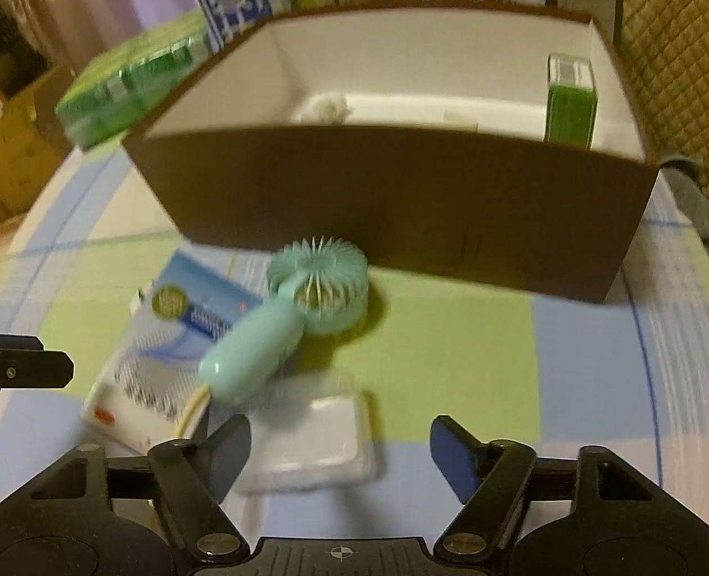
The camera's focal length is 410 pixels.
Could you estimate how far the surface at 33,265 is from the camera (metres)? 0.408 metres
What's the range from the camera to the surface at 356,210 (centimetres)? 25.2 centimetres
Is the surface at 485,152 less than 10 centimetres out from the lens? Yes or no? No
